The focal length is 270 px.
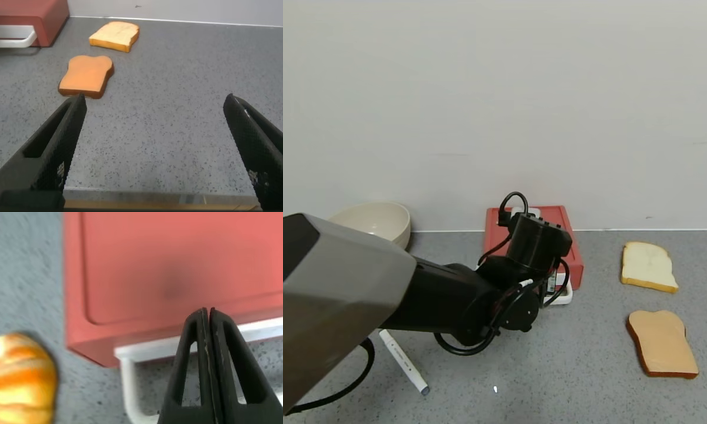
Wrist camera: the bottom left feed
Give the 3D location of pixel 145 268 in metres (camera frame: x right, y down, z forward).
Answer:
(0.003, -0.031, 0.174)

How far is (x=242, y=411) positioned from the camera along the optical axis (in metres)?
0.07

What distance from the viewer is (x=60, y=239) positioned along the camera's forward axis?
0.29 metres

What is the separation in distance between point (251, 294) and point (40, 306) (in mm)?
195

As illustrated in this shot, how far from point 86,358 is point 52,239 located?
6.43 inches

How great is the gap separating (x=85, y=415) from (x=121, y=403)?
0.101 feet

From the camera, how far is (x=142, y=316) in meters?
0.16

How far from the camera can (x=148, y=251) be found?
7.03 inches

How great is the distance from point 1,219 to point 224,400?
32.7cm

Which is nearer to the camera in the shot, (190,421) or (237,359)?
(190,421)

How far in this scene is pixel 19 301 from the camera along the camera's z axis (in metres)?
0.28

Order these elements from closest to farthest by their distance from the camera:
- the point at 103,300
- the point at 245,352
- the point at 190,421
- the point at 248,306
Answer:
the point at 190,421, the point at 245,352, the point at 248,306, the point at 103,300

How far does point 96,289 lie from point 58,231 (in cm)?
15.4

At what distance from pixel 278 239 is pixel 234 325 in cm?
9.4

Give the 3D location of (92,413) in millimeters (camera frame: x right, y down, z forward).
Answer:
(-38, 76, 221)

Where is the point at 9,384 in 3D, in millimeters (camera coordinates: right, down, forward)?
(-89, 46, 200)

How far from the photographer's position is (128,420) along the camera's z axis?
213 millimetres

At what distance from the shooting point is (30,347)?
22.9 cm

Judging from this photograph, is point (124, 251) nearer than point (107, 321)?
No

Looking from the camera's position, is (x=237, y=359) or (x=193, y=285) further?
(x=193, y=285)

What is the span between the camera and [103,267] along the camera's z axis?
181 millimetres

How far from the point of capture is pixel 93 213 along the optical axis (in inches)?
7.93

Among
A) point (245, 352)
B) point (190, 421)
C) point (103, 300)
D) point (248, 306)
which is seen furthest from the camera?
point (103, 300)
